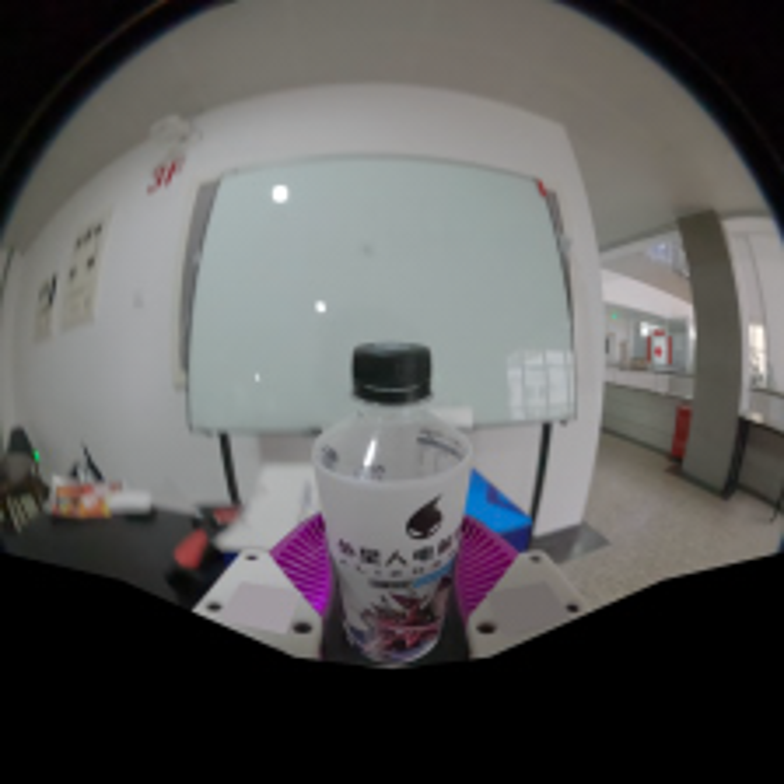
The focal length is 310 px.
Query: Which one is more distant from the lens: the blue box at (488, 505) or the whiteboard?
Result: the whiteboard
